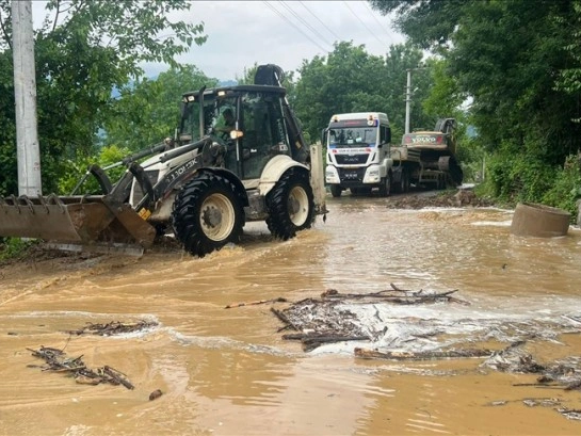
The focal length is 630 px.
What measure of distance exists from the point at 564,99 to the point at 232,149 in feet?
35.1

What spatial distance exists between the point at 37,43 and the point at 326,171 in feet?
44.6

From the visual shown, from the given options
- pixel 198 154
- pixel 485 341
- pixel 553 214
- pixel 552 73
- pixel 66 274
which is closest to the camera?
pixel 485 341

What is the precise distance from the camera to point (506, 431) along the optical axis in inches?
141

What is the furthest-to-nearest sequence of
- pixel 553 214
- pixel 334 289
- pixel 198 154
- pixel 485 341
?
pixel 553 214 → pixel 198 154 → pixel 334 289 → pixel 485 341

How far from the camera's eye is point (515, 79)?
16611mm

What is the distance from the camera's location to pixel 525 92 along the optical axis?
1724 centimetres

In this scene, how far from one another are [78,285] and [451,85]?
2202 centimetres

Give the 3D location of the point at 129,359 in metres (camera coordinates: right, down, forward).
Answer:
(-1.23, 1.09, 4.78)

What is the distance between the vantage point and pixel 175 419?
147 inches

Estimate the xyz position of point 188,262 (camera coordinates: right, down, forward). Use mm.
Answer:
(-1490, 652, 9114)

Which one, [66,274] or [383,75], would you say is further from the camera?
[383,75]

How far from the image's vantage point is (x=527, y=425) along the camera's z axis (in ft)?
11.9

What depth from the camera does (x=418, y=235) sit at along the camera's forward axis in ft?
42.4

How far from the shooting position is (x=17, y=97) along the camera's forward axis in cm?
1056

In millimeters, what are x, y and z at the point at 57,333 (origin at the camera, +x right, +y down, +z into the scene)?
(-2080, 1026, 5538)

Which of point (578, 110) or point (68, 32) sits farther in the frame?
point (578, 110)

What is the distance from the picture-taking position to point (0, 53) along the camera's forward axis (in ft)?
39.7

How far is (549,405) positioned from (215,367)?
2.27 meters

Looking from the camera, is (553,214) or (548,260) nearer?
(548,260)

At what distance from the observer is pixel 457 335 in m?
5.42

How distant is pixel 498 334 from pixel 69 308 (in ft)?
13.9

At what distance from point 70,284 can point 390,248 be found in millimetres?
5402
